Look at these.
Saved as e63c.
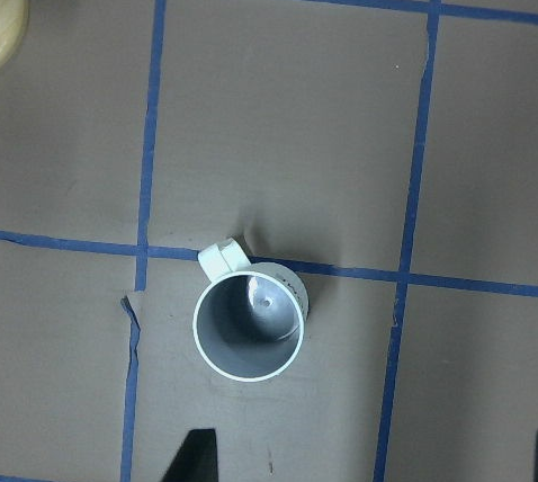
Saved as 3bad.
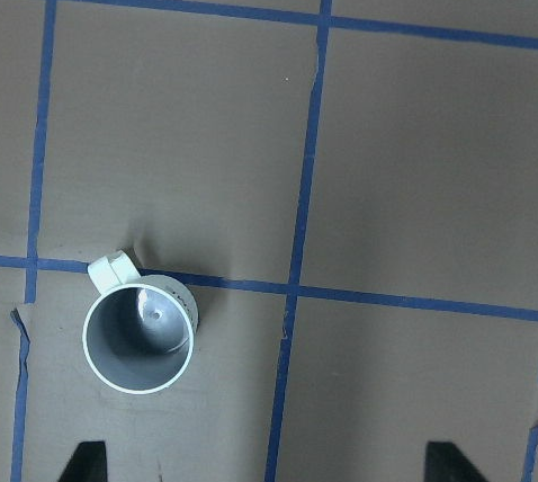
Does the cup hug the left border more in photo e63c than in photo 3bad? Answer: no
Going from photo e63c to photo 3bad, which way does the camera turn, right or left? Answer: right
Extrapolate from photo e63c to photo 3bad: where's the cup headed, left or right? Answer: left
